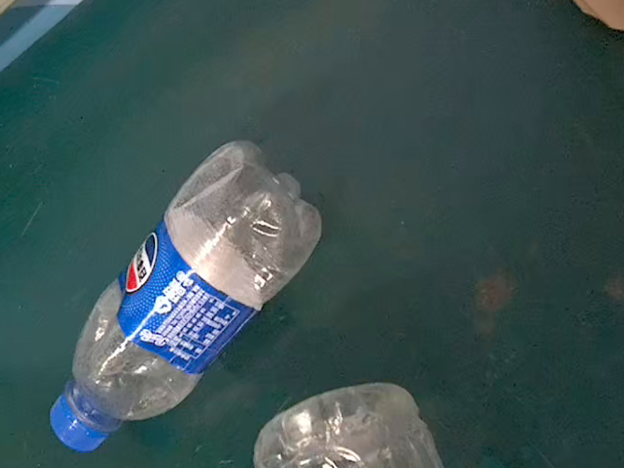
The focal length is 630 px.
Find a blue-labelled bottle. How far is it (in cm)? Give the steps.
Position in the image: (238, 232)
Edge pixels: (128, 265), (222, 349)
Size in pixels = sqrt((222 - 128)^2 + (349 - 265)^2) = 126 px
Real size ≈ 5.4 cm
Depth = focal length * real size / size in pixels = 630 * 5.4 / 126 = 27.0 cm
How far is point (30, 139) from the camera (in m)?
0.448
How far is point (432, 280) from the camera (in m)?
0.255
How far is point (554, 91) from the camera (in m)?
0.247
